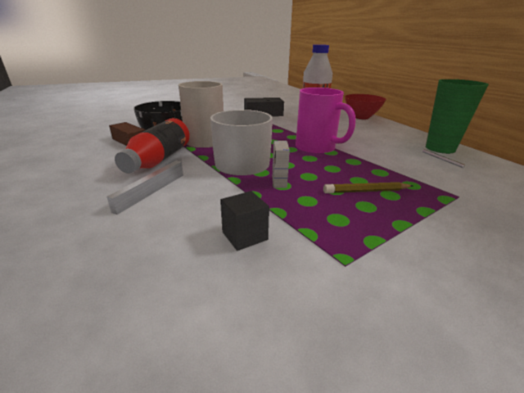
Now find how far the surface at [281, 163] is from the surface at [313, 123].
14.4 centimeters
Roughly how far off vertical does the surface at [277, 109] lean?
0 degrees
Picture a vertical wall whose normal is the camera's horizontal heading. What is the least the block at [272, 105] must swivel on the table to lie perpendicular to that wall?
79 degrees
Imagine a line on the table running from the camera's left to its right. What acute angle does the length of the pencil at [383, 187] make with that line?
6 degrees
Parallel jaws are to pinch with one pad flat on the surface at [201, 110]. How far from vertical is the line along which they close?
90 degrees
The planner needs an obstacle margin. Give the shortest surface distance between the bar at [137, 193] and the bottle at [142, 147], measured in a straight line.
2.7 centimeters
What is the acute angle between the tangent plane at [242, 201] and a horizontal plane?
0 degrees
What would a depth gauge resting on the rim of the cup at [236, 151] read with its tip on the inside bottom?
6.9 centimeters
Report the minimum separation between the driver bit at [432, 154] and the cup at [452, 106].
1.6 centimeters
